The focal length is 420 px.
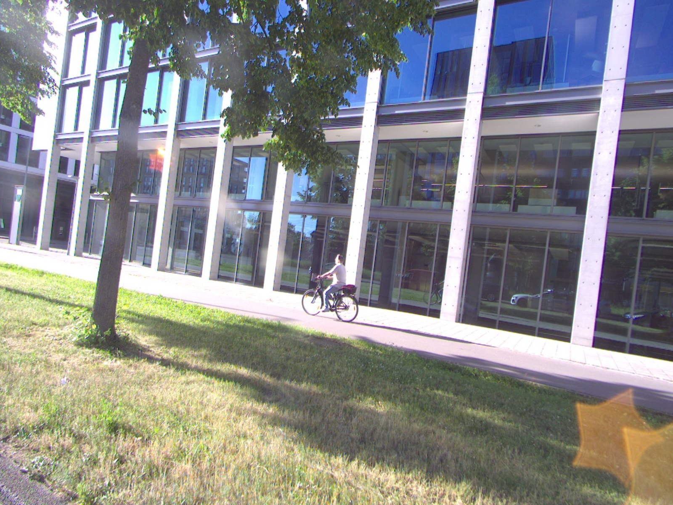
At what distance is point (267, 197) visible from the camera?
73.1 feet

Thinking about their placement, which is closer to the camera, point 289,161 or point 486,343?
point 289,161

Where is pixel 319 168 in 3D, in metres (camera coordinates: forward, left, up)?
(6.12, 0.25, 1.18)

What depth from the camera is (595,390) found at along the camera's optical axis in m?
7.05

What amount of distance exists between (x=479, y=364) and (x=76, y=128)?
28.5 meters

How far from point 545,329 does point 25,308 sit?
1591cm

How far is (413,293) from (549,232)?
47.9 feet

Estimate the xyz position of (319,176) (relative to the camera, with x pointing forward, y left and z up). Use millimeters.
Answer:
(7077, 292, 1241)

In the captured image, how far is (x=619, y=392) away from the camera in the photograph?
7.12 m

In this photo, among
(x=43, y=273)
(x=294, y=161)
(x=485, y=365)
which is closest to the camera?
(x=294, y=161)

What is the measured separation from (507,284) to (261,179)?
12.9 m

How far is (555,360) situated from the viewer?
9.34 meters

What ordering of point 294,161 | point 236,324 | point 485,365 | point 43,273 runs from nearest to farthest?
point 294,161
point 485,365
point 236,324
point 43,273

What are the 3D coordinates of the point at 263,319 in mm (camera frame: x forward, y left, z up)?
(9424, 1673, -1484)

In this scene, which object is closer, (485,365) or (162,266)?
(485,365)

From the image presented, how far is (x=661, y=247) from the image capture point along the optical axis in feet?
67.5

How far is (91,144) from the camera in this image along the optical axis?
82.1ft

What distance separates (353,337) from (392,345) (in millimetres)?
1690

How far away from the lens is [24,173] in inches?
1654

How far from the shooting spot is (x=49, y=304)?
24.9 ft

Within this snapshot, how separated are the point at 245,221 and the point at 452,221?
10.8m

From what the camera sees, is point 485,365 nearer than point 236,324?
Yes

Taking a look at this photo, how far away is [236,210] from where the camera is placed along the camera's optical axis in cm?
2123
